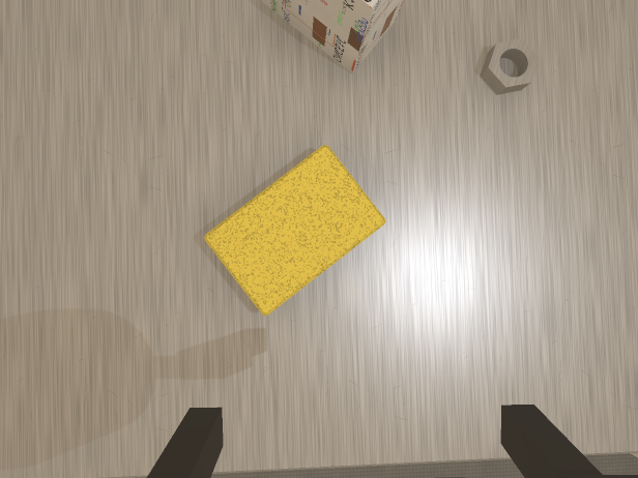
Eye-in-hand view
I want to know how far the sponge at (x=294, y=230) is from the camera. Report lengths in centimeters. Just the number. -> 34.6
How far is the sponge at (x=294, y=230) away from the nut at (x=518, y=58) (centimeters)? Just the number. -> 20.5
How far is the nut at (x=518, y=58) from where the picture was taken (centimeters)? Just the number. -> 37.8
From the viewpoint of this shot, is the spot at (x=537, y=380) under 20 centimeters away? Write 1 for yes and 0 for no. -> 0
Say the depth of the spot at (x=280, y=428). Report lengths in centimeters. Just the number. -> 36.6
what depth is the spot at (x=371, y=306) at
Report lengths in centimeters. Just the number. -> 37.3
